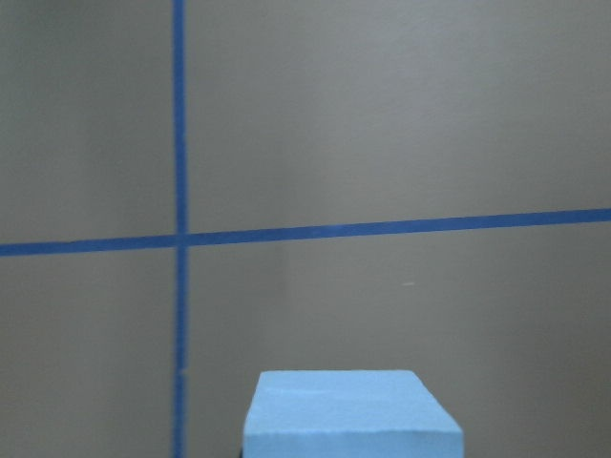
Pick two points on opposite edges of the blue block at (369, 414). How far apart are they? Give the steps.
Actual size ≈ 6.0 cm
Endpoints: (247, 414), (448, 414)
Apparent size = 448 − 247 = 201 px
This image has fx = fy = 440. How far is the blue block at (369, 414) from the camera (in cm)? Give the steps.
Distance from the camera = focal length × actual size ÷ apparent size = 440 × 6.0 ÷ 201 = 13.1 cm
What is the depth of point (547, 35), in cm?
36.0
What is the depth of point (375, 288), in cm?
34.5
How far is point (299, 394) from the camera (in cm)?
14.3
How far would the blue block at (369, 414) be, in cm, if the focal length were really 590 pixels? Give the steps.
Distance from the camera = focal length × actual size ÷ apparent size = 590 × 6.0 ÷ 201 = 17.6 cm
